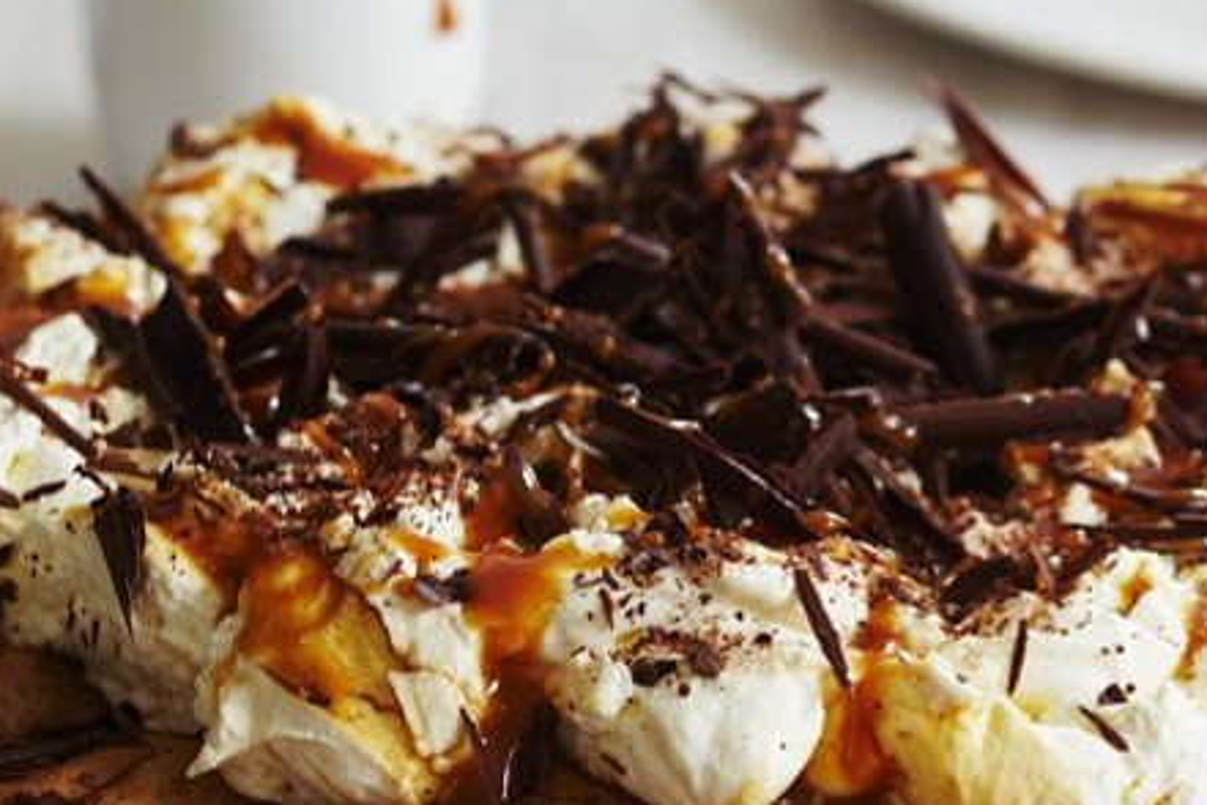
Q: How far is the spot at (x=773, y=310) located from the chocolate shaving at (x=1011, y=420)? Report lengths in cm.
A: about 4.5 cm
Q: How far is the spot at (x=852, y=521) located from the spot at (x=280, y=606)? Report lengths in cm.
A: about 8.1 cm
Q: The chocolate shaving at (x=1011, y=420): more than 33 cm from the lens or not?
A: yes
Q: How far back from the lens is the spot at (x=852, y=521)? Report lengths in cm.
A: about 74.7 cm
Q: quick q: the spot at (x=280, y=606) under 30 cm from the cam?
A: no
